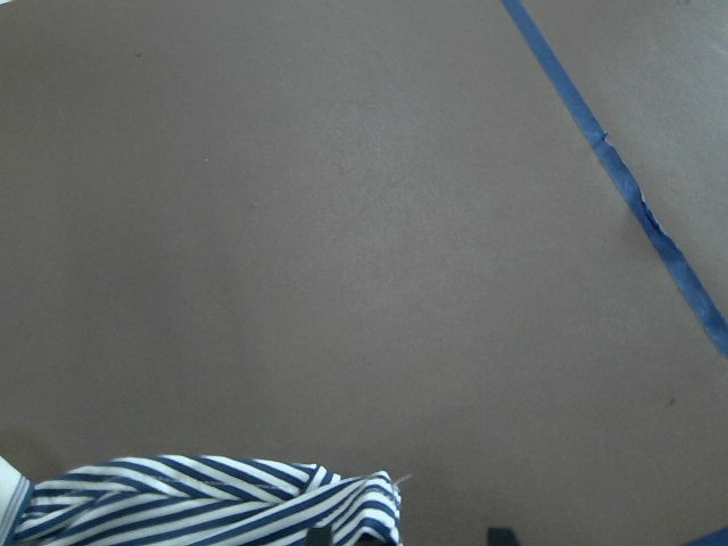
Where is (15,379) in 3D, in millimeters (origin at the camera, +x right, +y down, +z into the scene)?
(-156, 48, 234)

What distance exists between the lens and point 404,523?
204 millimetres

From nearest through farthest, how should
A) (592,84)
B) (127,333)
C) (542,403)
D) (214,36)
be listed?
(542,403) < (127,333) < (592,84) < (214,36)

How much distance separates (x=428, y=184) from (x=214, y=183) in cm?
10.9

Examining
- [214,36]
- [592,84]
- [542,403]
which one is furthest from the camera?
[214,36]

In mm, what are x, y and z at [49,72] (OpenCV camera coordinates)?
(-184, -116, 305)

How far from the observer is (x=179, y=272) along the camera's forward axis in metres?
0.250

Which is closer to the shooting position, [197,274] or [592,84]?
[197,274]

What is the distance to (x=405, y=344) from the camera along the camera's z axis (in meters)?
0.231

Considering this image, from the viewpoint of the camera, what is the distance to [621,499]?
20.3 cm

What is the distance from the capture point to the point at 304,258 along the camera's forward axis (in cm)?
24.9

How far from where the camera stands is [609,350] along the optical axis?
0.225 meters

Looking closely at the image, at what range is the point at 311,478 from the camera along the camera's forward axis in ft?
0.669

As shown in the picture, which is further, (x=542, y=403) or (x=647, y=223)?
(x=647, y=223)

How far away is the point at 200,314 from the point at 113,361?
0.141 feet

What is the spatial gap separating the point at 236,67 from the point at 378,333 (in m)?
0.176

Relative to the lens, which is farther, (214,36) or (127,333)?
(214,36)

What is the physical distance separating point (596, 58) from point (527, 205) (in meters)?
0.102

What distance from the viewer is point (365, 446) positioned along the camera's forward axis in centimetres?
21.5

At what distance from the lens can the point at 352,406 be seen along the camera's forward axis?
0.222 m

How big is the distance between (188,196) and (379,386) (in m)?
0.136

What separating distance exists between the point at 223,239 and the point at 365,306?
78 millimetres

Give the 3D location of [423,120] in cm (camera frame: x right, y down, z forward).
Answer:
(3.1, -8.0, 27.7)
